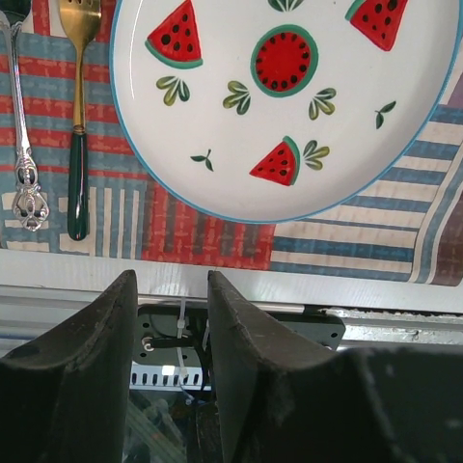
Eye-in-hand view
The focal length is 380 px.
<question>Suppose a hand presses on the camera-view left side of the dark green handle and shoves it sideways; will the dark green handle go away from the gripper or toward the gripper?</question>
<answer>toward the gripper</answer>
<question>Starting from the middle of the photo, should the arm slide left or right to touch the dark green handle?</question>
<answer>left</answer>
